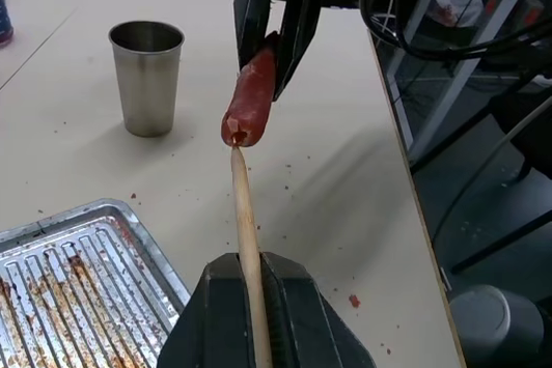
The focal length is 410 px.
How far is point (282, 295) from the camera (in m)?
0.073
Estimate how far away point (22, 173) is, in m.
0.334
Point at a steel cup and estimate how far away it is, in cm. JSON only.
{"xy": [146, 76], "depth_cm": 33.4}
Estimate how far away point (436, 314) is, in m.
0.280
